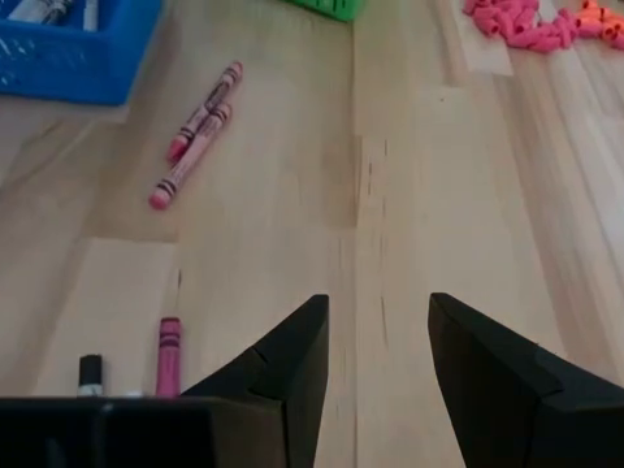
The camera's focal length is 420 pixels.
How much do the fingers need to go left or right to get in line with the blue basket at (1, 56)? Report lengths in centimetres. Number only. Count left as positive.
+18.8
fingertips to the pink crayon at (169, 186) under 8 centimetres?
no
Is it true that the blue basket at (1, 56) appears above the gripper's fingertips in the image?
yes
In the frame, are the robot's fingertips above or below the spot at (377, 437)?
above
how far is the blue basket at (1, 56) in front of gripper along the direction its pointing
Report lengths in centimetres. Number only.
14.0
